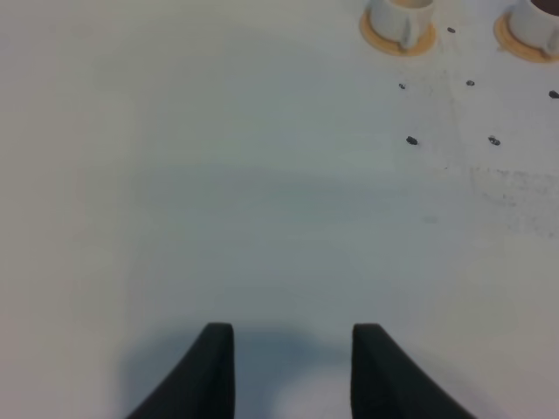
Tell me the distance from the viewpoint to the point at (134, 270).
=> approx. 36.9 centimetres
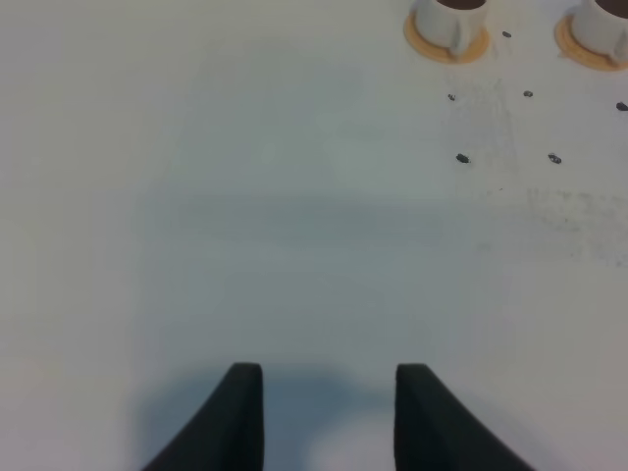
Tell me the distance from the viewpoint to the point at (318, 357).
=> approx. 34.1 centimetres
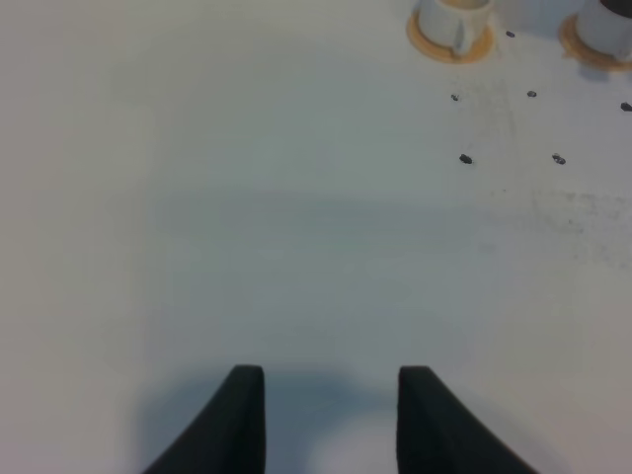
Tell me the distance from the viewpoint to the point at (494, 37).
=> approx. 50.7 centimetres
